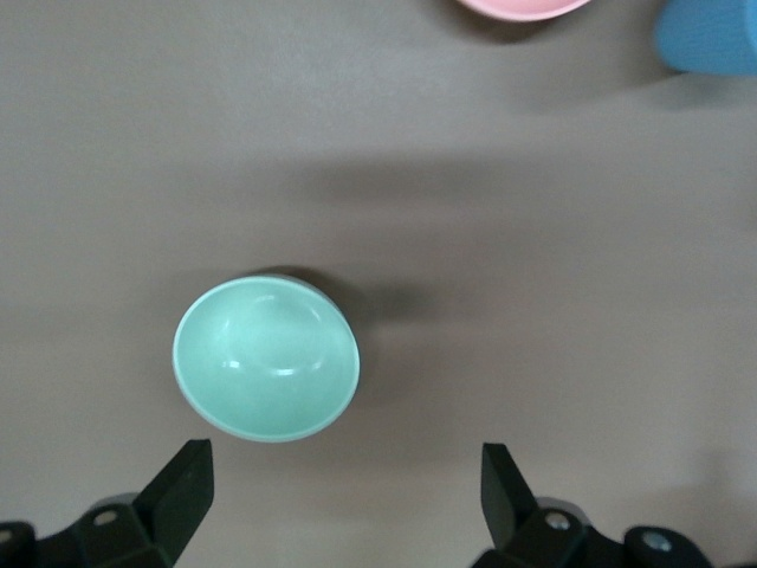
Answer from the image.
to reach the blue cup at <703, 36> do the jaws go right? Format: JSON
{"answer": true}
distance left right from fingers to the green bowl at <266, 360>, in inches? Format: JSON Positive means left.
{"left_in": 3.3}
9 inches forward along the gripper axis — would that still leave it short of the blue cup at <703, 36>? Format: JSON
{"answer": false}
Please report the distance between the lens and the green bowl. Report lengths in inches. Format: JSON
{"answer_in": 15.2}
